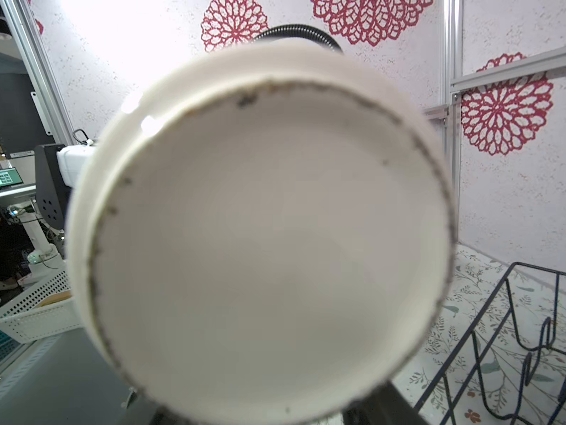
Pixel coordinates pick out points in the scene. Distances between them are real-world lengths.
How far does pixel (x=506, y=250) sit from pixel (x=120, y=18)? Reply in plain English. In the real scene, pixel (x=120, y=18) and pixel (x=506, y=250) are separated by 1.091 meters, point to point.
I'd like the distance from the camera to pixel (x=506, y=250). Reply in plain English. From the lens, pixel (x=506, y=250) is about 0.637 meters away.
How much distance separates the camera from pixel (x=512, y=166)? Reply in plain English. Measured from the camera, pixel (x=512, y=166) is 0.583 meters away.
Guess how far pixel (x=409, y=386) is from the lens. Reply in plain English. The range from the camera to pixel (x=409, y=386) is 0.387 meters.
